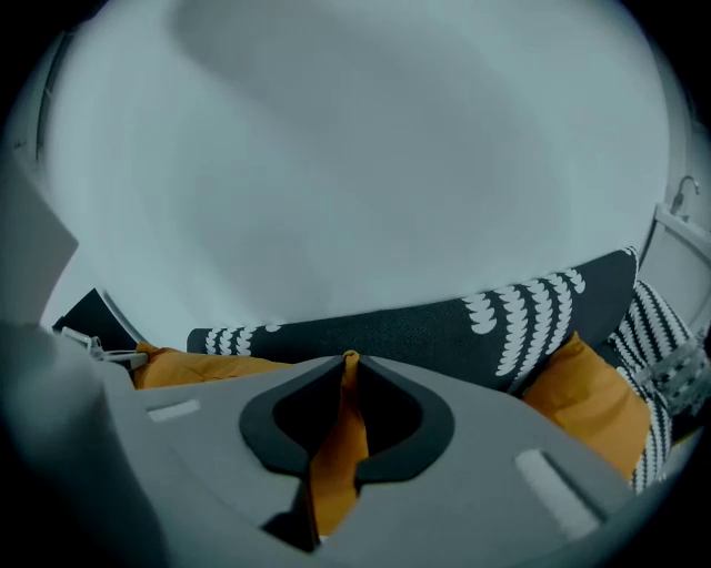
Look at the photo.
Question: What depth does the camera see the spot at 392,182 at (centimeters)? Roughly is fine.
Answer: 18 cm.

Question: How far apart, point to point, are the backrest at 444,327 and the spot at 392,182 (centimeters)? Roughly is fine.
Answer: 22 cm.

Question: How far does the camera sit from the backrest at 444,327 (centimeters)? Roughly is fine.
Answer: 24 cm.

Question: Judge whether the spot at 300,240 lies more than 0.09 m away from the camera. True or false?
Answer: True.

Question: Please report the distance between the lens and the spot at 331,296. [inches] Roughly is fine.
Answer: 11 in.

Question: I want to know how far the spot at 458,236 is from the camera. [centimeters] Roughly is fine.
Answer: 21 cm.

